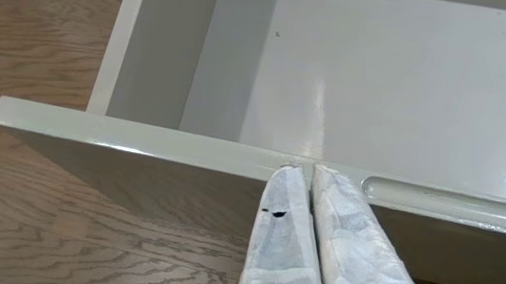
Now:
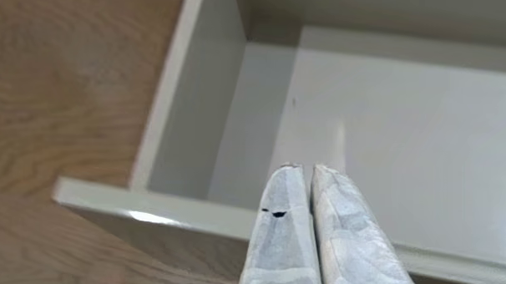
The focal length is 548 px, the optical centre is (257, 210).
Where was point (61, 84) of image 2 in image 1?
[22, 21]
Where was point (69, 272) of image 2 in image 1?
[30, 223]
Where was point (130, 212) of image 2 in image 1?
[87, 139]
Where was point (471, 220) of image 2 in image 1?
[466, 169]
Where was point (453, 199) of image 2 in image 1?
[448, 146]
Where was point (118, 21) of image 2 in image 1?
out of view
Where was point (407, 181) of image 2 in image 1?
[399, 125]
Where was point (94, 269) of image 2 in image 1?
[57, 220]
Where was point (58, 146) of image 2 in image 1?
[19, 88]
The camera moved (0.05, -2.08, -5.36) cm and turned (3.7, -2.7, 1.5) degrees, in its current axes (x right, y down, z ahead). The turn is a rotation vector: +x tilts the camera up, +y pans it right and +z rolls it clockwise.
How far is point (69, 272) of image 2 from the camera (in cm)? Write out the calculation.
Match in image 1: (30, 223)
Lens distortion: small
Corrected for the turn = (30, 223) rotated by (-3.7, 2.7, -1.5) degrees = (60, 263)
Parallax in x = 60 - 69 = -9 px, too small to triangulate
Depth by eye ~ 102.2 cm
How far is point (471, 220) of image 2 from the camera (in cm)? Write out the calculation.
Match in image 1: (466, 169)
Lens distortion: small
Corrected for the turn = (466, 169) rotated by (-3.7, 2.7, -1.5) degrees = (495, 198)
Parallax in x = 495 - 471 = 24 px
Pixels from centre = 495 - 257 = 238 px
Depth = (focal length * move right - pixels from centre * move ahead) / parallax = (548 * 0.05 - 238 * (-5.36)) / 24 = (27.4 - (-1275.68)) / 24 = 1303.08 / 24 = 54.3 cm
